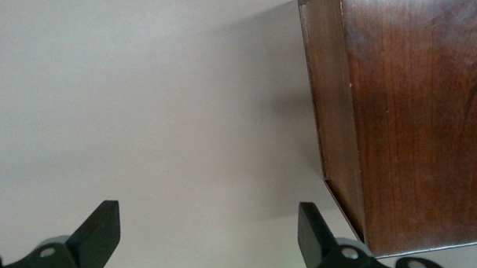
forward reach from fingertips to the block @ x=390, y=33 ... 0.169 meters
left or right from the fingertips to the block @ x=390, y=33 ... right
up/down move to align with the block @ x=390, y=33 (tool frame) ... 0.122 meters up
